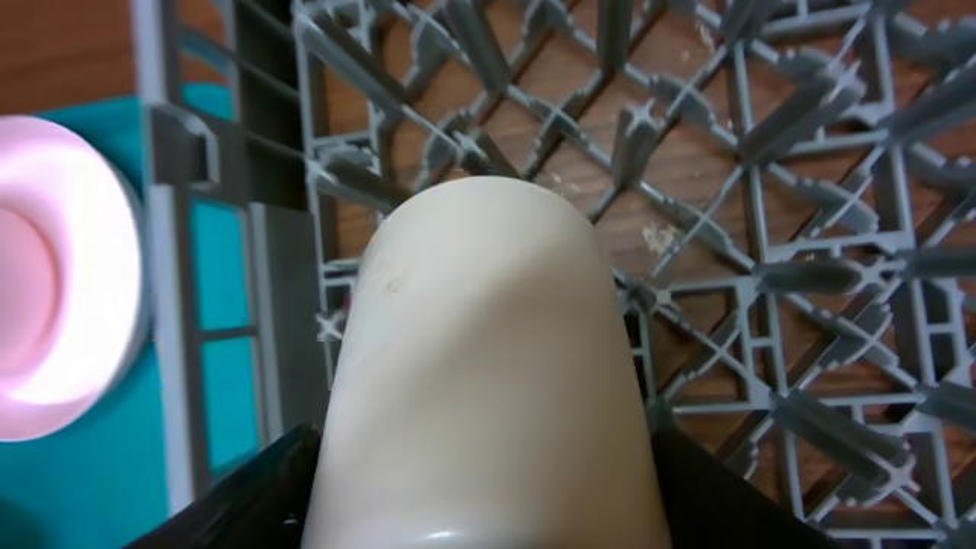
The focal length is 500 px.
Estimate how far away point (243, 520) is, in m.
0.065
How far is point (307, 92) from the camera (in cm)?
25.0
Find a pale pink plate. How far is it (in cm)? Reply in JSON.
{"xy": [72, 272], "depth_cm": 29.0}
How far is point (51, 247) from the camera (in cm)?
29.2
